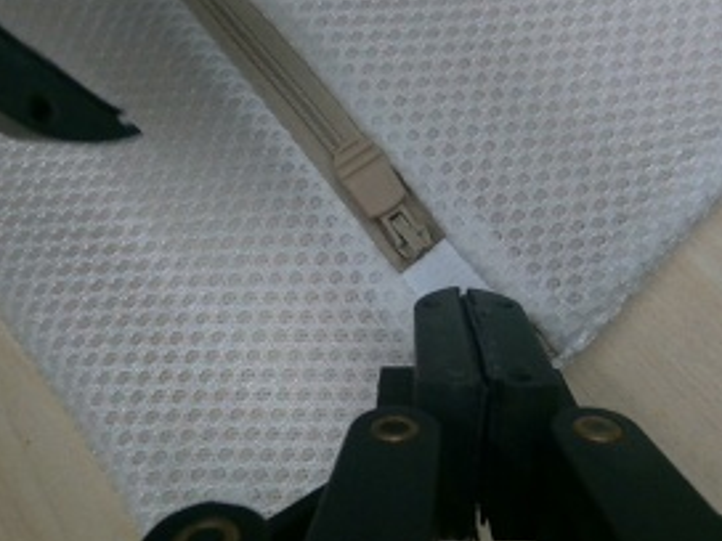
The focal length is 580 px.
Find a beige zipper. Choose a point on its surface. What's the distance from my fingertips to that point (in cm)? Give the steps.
Where the fingertips would meet: at (458, 335), depth ≈ 11.2 cm
Beige zipper: at (349, 160), depth ≈ 12.7 cm
Forward = object depth − fingertip depth = 12.7 − 11.2 = 1.5 cm
Right of the fingertips ≈ -2.3 cm
Down from the fingertips ≈ -3.8 cm
Distance = √(forward² + right² + down²) = √(1.5² + (-2.3)² + (-3.8)²) = 4.7 cm
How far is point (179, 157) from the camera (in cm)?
13.0
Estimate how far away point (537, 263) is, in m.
0.120
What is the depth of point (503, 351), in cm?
7.4
